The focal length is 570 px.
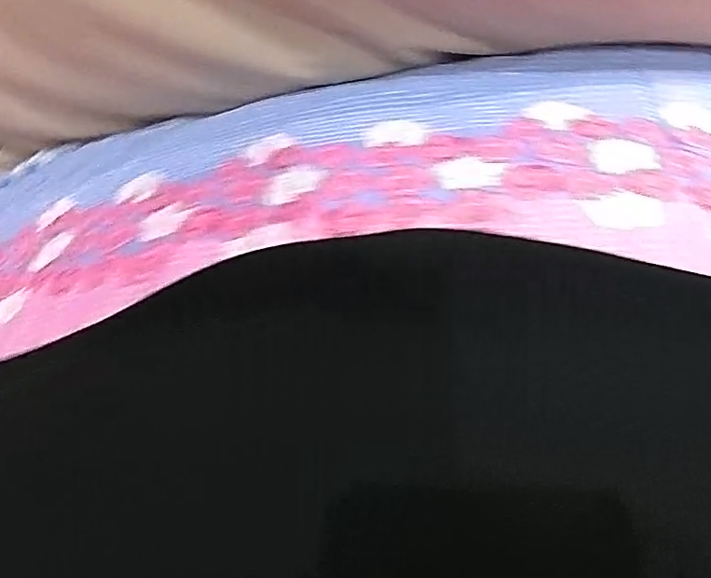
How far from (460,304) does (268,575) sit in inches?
4.50

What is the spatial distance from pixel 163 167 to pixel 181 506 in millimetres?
308

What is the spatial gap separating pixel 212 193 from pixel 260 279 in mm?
160

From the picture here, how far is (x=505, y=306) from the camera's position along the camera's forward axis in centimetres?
20.1

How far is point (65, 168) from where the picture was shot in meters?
0.490

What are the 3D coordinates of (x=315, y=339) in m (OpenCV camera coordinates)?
(-0.015, 0.018, 0.207)

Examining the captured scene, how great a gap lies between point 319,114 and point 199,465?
293mm

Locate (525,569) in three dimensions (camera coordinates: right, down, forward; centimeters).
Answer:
(4.5, 7.6, 13.7)

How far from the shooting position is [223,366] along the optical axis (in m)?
0.208

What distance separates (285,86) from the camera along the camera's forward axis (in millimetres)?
441

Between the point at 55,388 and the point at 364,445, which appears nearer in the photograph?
the point at 364,445

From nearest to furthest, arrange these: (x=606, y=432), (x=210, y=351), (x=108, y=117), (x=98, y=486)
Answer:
(x=606, y=432), (x=98, y=486), (x=210, y=351), (x=108, y=117)

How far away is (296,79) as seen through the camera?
0.435 m

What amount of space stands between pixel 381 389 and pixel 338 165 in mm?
193

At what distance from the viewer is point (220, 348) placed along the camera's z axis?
214mm

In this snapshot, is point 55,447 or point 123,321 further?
point 123,321

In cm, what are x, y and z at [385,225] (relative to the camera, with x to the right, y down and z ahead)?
(1.4, -3.2, 29.0)

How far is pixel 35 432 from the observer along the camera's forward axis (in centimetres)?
21.2

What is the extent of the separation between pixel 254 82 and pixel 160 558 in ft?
1.213

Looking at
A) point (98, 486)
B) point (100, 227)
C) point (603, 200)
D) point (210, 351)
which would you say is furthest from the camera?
point (100, 227)

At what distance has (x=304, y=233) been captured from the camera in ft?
0.990

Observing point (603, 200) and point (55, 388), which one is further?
point (603, 200)

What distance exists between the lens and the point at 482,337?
0.641 ft
